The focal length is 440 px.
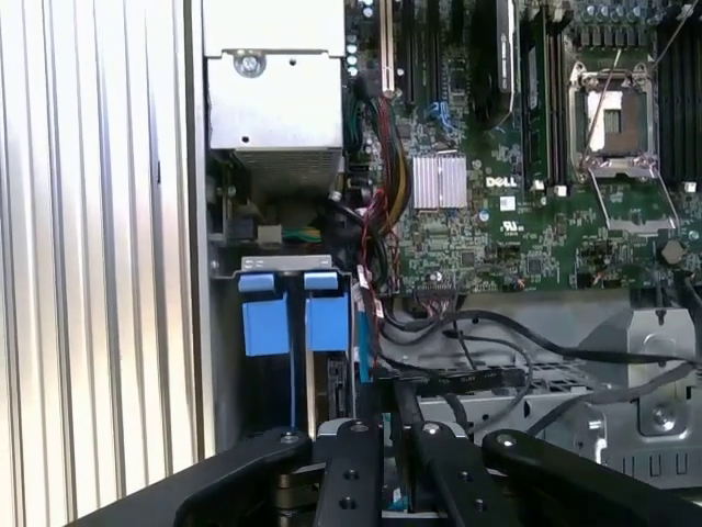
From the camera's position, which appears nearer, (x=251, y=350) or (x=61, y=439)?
(x=251, y=350)

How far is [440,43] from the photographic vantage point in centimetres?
35.5

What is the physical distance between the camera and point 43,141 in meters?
0.35

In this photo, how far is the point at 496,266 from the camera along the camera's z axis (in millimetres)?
355

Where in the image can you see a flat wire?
[461, 379]

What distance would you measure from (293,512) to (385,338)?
0.27 m

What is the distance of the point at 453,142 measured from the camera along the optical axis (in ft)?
1.17

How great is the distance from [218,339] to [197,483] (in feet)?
0.46

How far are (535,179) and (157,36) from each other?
333 mm

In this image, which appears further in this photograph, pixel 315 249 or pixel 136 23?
pixel 136 23

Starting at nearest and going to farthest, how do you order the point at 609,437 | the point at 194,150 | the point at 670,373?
the point at 194,150
the point at 670,373
the point at 609,437

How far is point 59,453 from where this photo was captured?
348mm

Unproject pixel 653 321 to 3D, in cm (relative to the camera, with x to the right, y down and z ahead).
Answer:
(20.4, 3.5, 28.9)

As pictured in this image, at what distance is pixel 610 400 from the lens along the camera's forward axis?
9.93 inches

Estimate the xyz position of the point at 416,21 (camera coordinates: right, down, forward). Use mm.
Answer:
(54, -202, 351)

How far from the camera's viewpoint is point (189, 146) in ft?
0.65

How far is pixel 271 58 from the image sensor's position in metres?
0.20

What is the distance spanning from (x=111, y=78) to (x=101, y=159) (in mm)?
68
